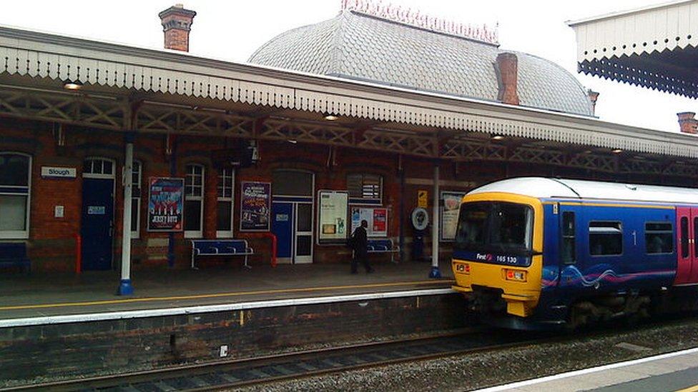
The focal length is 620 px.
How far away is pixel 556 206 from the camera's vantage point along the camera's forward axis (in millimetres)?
11055

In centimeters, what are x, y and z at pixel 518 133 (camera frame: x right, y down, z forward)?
(381, -140, 1391)

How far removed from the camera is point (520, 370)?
9.46 m

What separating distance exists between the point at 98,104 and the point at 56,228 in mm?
3298

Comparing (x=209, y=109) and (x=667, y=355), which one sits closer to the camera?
(x=667, y=355)

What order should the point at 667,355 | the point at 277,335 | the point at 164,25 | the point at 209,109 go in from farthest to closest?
the point at 164,25, the point at 209,109, the point at 277,335, the point at 667,355

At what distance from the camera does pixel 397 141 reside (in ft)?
50.5

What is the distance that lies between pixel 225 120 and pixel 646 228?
8.98 metres

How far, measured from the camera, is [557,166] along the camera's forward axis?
21.5m

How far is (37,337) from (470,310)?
8.24 metres

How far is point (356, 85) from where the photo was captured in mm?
11602

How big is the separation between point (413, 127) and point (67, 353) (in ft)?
28.1

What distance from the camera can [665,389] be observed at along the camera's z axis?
23.0 feet

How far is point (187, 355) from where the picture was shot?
9.77 meters

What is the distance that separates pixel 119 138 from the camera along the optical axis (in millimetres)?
13977

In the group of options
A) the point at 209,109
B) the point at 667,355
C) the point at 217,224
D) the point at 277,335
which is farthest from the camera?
the point at 217,224

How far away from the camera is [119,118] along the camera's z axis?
12.9 m

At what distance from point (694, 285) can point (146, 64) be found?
1214cm

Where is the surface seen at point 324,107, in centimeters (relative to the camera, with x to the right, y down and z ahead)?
(-45, -162, 1132)

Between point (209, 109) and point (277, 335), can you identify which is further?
point (209, 109)

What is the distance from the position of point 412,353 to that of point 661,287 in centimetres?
573

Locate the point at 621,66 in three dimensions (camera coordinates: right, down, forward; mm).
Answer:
(3564, -1700, 8094)

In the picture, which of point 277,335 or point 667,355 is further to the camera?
point 277,335
